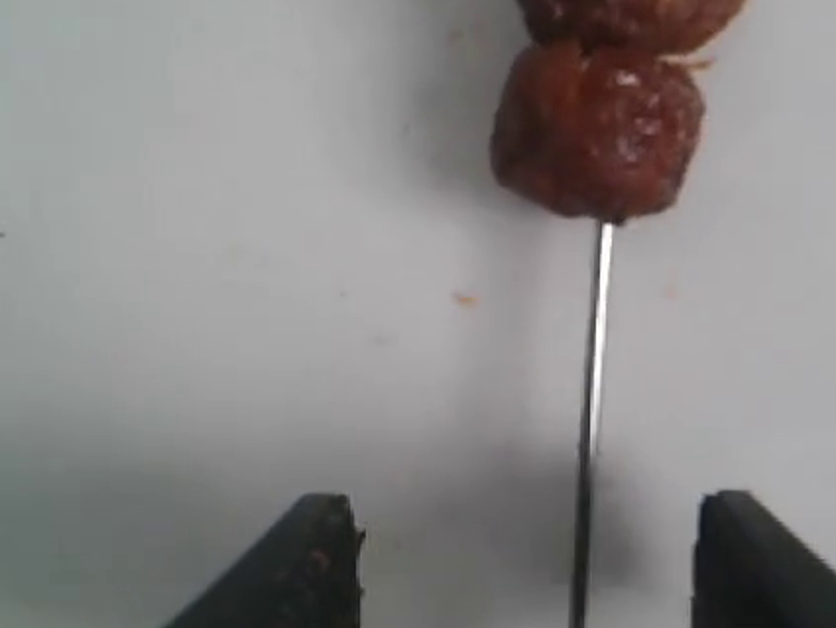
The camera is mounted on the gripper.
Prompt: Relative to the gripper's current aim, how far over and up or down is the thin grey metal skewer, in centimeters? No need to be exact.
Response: right 1, up 3

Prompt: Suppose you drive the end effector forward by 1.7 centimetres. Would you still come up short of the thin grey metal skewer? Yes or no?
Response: yes

